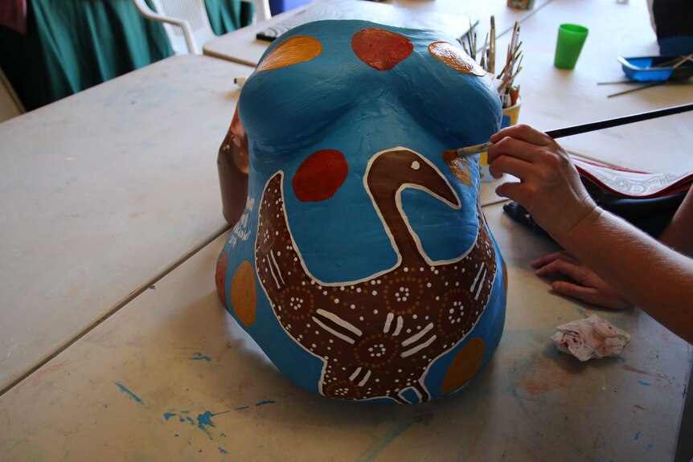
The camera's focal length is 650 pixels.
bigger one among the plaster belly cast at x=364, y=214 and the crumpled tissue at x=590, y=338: The plaster belly cast.
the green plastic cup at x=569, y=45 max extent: 11 centimetres.
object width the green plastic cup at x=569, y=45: 6 centimetres.
